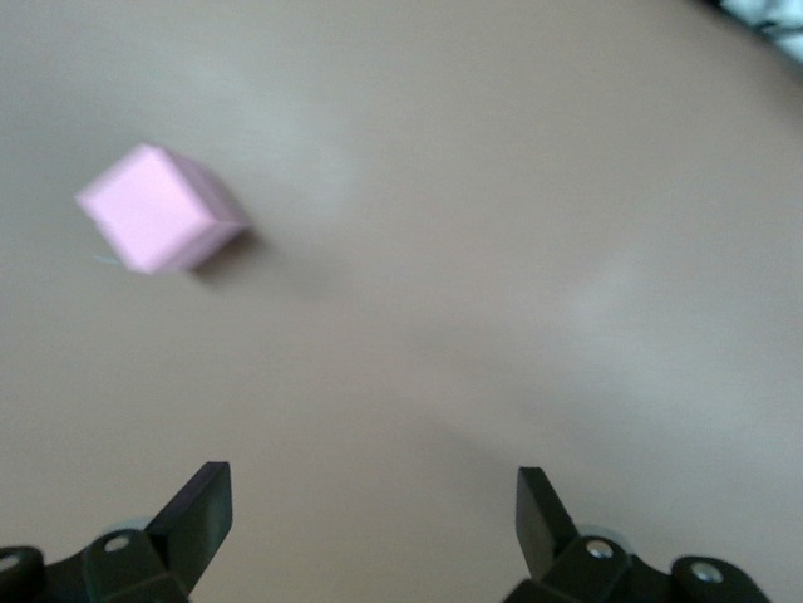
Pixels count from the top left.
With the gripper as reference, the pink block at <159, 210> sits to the left.
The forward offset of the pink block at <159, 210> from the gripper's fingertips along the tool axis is 15.3cm.
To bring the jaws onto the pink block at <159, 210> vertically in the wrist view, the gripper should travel 11.1cm up.
